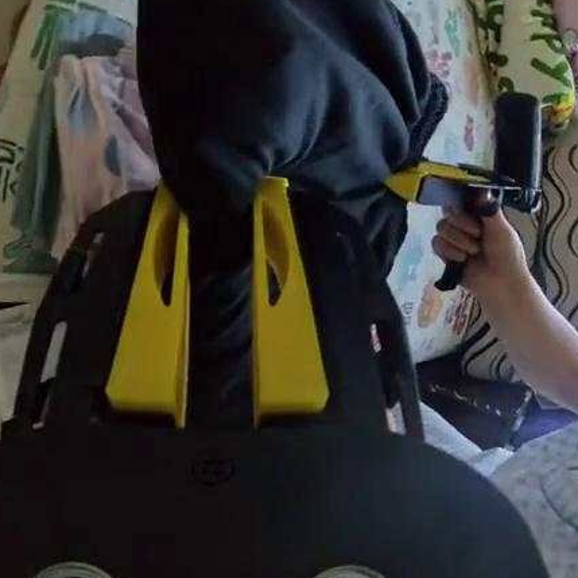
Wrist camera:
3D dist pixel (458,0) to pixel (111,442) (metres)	1.68
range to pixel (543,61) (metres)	1.18
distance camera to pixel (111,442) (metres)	0.06
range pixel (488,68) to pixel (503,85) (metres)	0.13
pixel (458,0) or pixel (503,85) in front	pixel (458,0)
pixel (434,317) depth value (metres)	1.34
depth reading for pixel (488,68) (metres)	1.39
